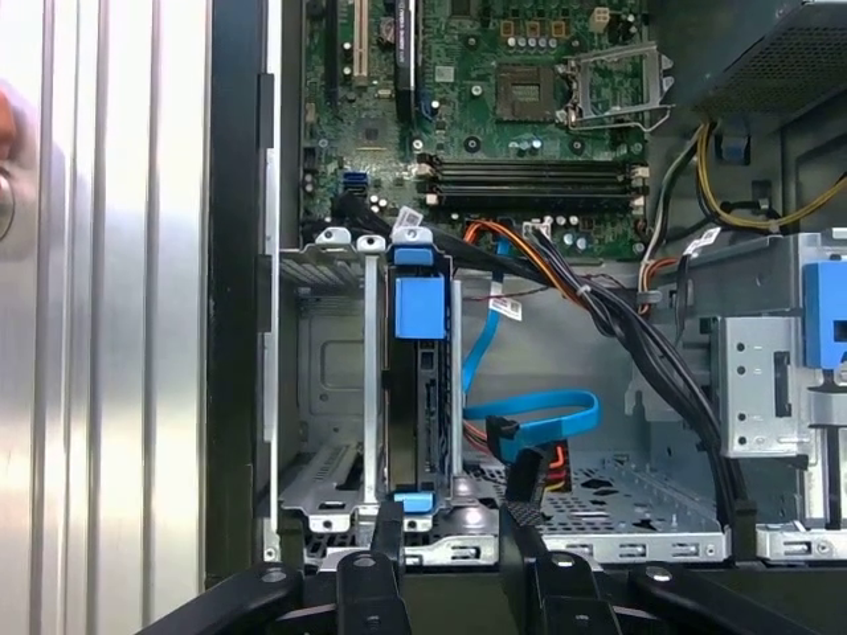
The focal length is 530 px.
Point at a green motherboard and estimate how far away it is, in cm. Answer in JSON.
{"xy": [518, 80], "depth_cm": 37.3}
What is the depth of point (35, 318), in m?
0.379
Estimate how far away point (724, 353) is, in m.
0.226
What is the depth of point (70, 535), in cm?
37.3
